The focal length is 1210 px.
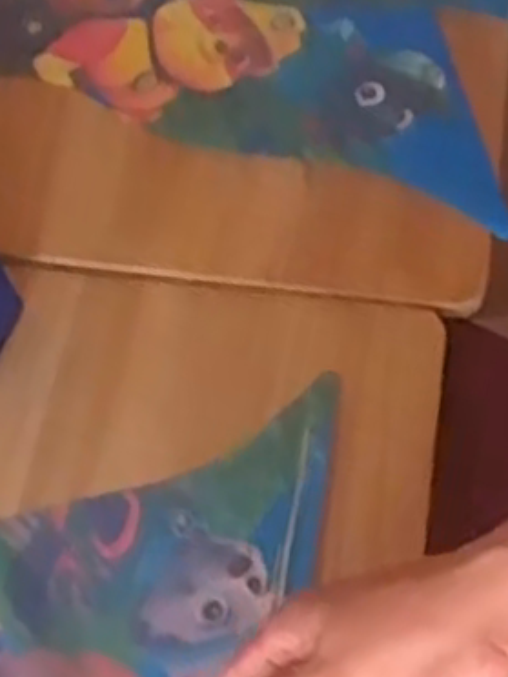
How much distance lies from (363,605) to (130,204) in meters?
0.34

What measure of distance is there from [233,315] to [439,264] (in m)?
0.12

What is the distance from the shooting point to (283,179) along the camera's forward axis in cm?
73.7

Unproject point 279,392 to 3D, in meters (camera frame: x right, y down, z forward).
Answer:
(0.014, 0.030, 0.676)

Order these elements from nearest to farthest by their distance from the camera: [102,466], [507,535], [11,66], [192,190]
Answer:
[507,535]
[102,466]
[192,190]
[11,66]

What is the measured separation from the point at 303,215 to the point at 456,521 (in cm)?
19.9

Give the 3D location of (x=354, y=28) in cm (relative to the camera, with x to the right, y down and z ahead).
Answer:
(6.7, -20.8, 80.1)

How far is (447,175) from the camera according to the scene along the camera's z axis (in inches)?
28.64

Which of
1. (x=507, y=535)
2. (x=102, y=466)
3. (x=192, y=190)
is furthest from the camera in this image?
(x=192, y=190)

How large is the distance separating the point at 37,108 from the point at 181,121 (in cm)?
9.2

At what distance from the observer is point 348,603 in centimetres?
49.1

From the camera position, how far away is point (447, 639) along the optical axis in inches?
18.38

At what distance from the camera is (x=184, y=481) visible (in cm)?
63.8

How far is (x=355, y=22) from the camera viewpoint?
80.7cm

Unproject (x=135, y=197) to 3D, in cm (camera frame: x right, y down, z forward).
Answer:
(-7.3, -8.7, 74.3)

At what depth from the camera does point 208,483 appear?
2.083ft

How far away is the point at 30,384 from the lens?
0.68 m

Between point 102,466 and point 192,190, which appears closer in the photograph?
point 102,466

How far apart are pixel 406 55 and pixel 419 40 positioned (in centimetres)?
1.7

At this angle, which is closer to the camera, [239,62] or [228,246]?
[228,246]

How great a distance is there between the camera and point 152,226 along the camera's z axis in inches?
28.99

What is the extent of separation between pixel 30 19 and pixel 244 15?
15.2cm
